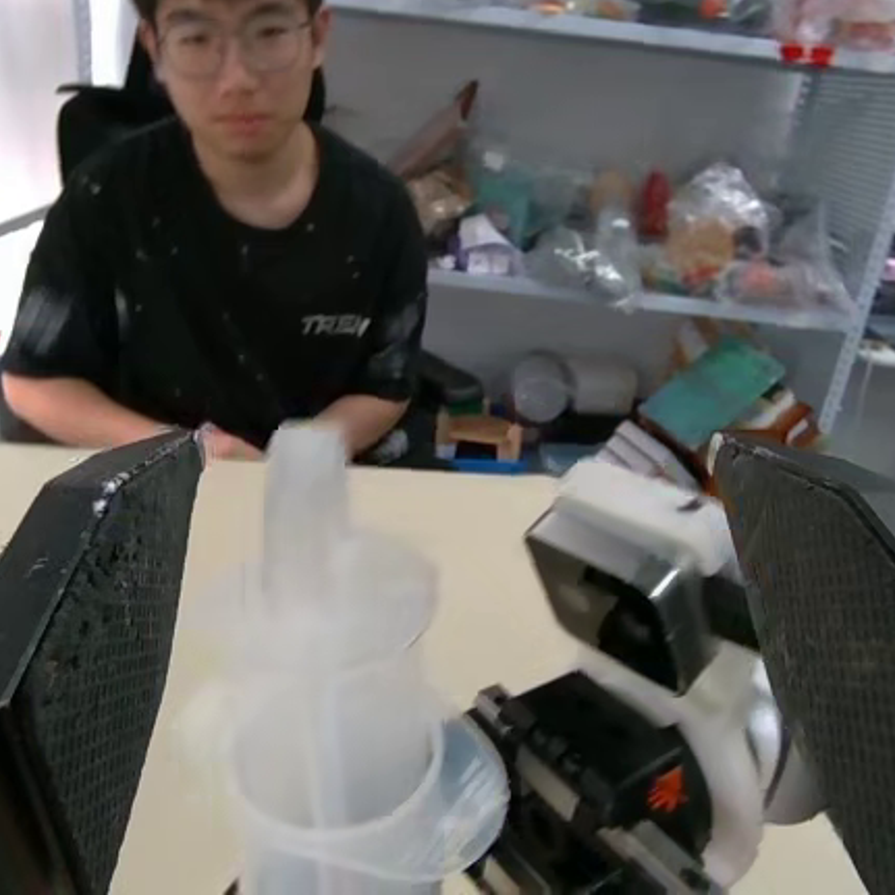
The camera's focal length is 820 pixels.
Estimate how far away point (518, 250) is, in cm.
161.5
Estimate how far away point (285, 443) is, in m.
0.163
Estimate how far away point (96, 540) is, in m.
0.071
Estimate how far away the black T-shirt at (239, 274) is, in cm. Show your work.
True span ≈ 43.4 cm
Edges: (46, 226), (423, 320)
Span in pixels = √((423 − 46)² + (320 − 226)²) = 389 px
Depth = focal length × true span ÷ span in pixels = 820 × 43.4 ÷ 389 = 91.5 cm
